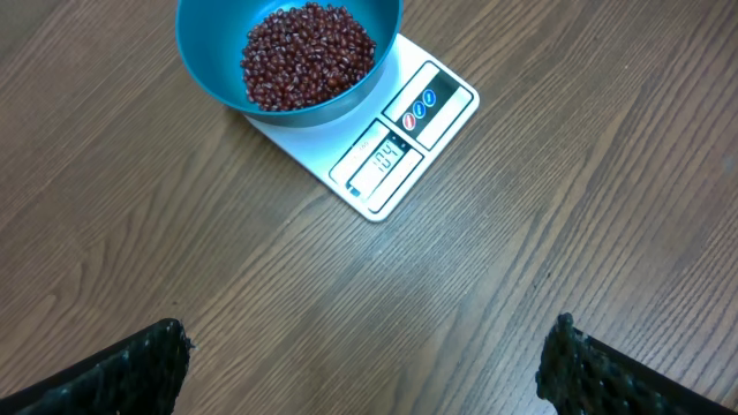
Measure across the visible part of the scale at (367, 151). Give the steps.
Real size ≈ 15.0 cm
Opposite edges: (313, 173), (418, 47)
Size in pixels = sqrt((418 - 313)^2 + (173 - 47)^2) = 164 px
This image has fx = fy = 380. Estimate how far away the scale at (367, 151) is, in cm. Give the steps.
Depth = focal length * real size / size in pixels = 380 * 15.0 / 164 = 34.8 cm
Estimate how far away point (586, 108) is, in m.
0.34
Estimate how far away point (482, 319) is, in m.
0.31
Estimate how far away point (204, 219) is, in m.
0.35
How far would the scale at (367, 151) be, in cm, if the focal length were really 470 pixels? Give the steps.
Depth = focal length * real size / size in pixels = 470 * 15.0 / 164 = 43.0 cm
